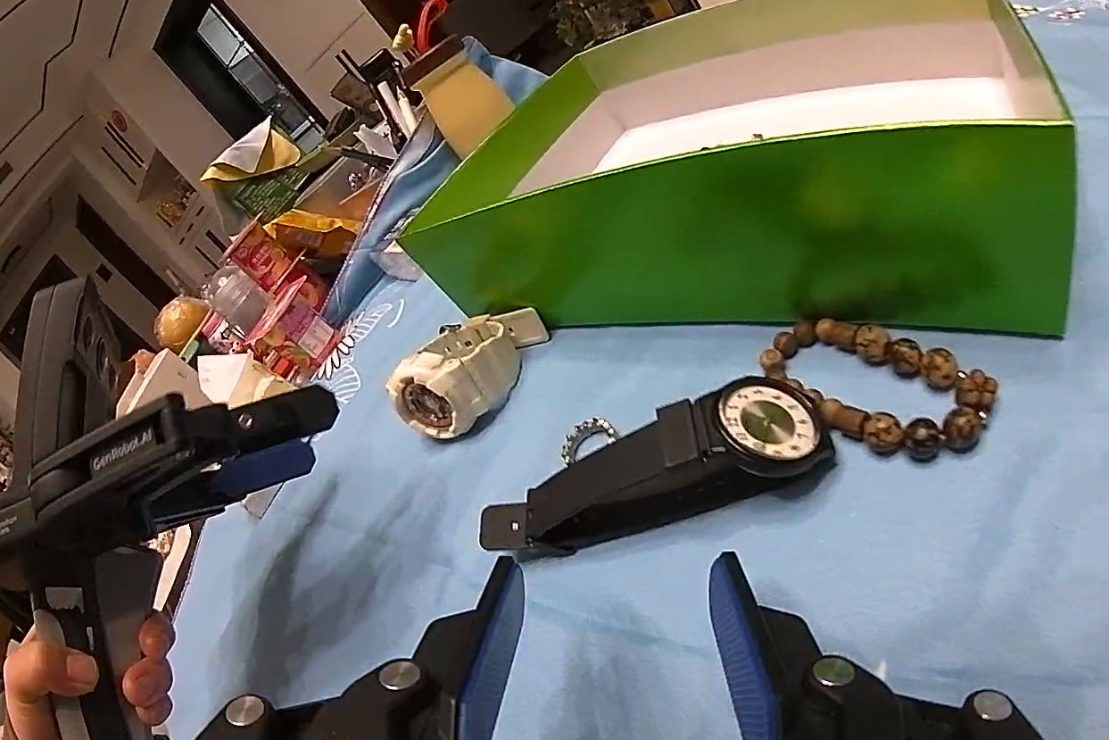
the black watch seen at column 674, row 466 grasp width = 3.2cm
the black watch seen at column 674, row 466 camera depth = 14.6cm
